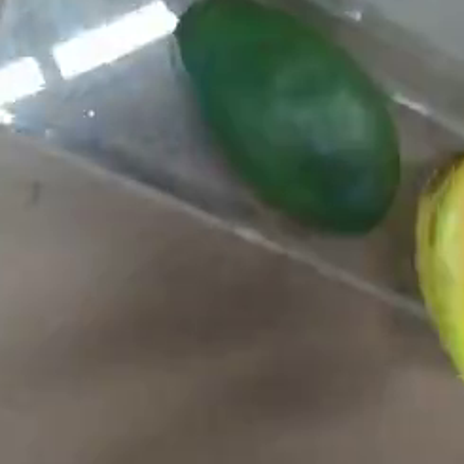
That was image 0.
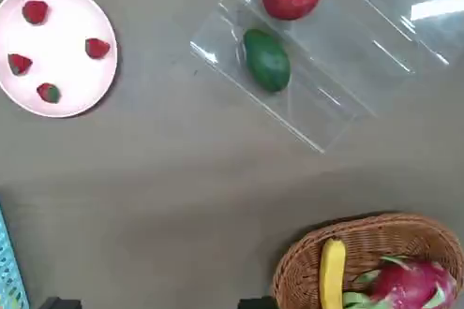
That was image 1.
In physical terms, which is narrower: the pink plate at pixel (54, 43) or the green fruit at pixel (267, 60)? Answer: The green fruit.
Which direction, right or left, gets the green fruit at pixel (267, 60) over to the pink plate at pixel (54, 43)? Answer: Left.
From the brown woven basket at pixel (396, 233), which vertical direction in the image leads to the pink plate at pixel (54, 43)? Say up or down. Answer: Up.
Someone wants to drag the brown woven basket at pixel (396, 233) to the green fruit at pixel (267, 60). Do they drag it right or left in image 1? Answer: Left.
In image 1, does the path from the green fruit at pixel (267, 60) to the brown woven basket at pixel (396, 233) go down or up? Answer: Down.
